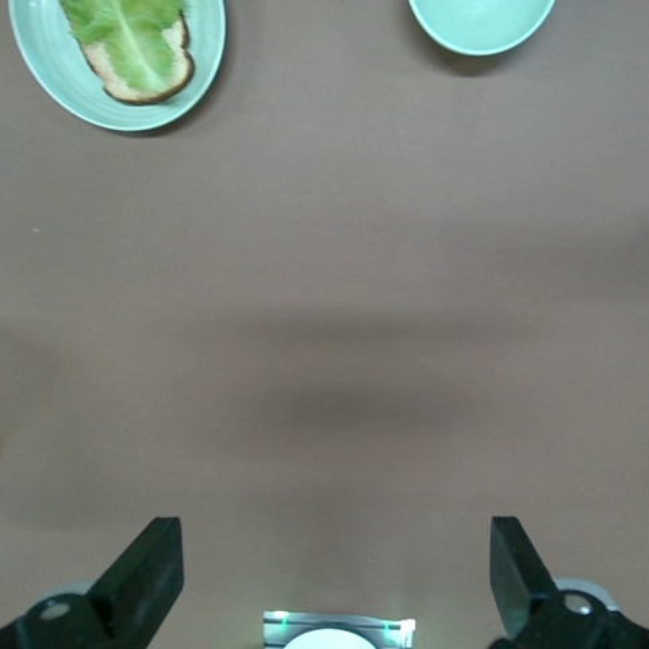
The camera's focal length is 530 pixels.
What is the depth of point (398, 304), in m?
0.573
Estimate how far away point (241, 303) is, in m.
0.575
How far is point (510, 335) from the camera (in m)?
0.580
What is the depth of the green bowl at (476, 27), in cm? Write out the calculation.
Physical size: about 10.0 cm
Edges: (423, 27), (537, 27)
Size in the image = 537 - 423 = 114 px
Distance = focal length * physical size / size in the image = 530 * 10.0 / 114 = 46.5 cm
